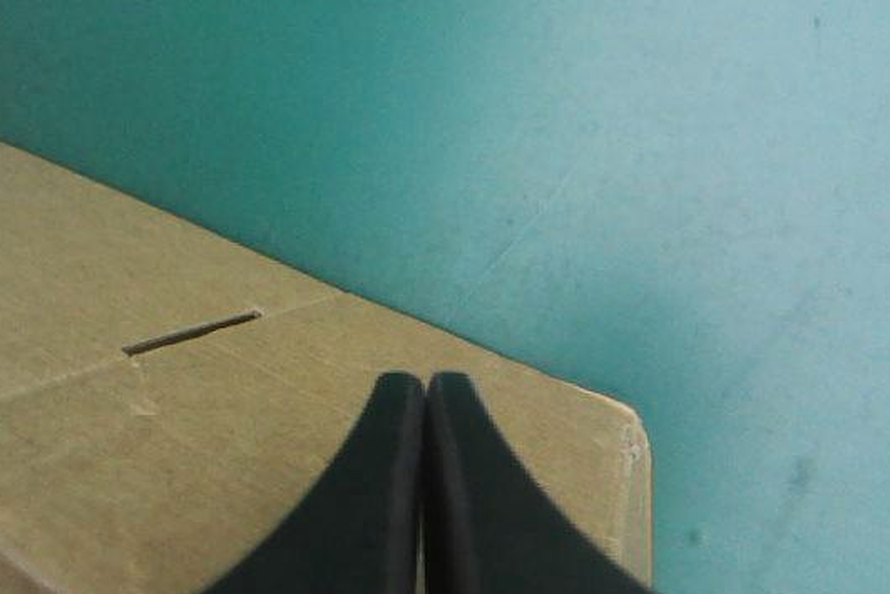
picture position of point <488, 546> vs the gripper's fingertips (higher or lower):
lower
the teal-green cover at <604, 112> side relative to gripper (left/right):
right
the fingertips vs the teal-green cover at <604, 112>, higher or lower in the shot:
lower
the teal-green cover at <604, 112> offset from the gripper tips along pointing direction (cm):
17
